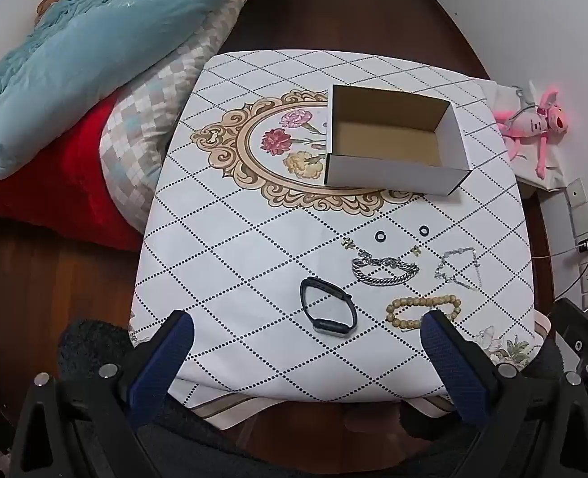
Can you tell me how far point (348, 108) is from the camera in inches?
14.00

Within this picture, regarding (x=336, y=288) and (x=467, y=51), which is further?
(x=467, y=51)

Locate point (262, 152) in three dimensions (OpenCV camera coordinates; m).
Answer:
(-0.045, -0.121, 0.371)

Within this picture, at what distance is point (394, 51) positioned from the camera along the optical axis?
106.6 centimetres

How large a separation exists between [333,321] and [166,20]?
23.17 inches

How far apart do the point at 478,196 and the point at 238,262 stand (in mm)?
350

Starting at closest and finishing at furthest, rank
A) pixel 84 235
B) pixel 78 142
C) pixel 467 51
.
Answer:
1. pixel 78 142
2. pixel 84 235
3. pixel 467 51

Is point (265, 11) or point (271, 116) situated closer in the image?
point (271, 116)

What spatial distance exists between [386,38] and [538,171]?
1.018 metres

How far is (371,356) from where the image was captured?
0.936 ft

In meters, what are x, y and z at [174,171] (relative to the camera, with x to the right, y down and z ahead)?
(-0.176, -0.097, 0.368)

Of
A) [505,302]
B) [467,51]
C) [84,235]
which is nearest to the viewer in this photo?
[505,302]

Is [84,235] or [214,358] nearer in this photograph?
[214,358]

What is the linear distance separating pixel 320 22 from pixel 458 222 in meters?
1.422

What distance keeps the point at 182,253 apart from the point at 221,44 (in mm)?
538

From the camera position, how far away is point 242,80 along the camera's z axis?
1.381ft

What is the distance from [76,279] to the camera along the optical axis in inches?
30.59

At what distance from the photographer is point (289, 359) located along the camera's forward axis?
0.289 m

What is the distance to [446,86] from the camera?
406 mm

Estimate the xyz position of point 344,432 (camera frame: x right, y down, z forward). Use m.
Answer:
(0.132, 0.533, 0.612)

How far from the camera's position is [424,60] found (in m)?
1.048

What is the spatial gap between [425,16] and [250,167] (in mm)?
1823

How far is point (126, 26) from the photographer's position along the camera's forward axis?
0.311 meters
